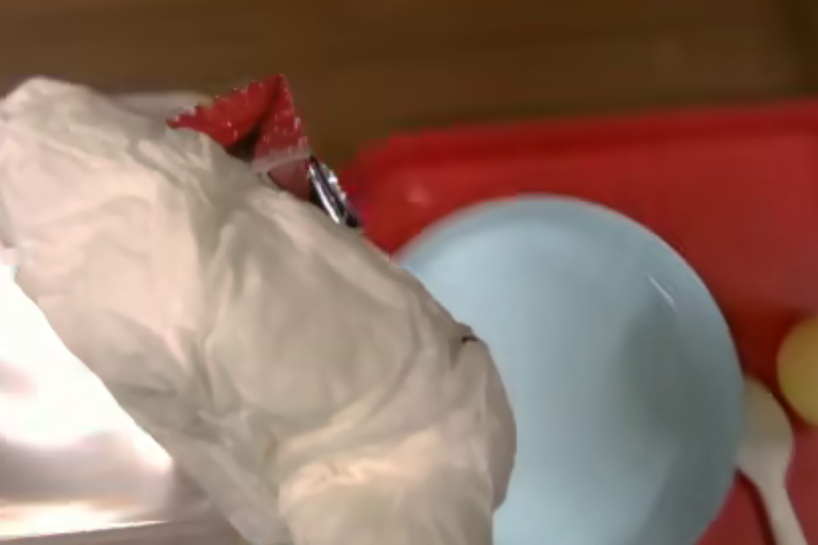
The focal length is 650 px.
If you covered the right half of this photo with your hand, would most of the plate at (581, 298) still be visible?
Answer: No.
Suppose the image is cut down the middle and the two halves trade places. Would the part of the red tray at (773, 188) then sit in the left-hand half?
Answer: Yes.
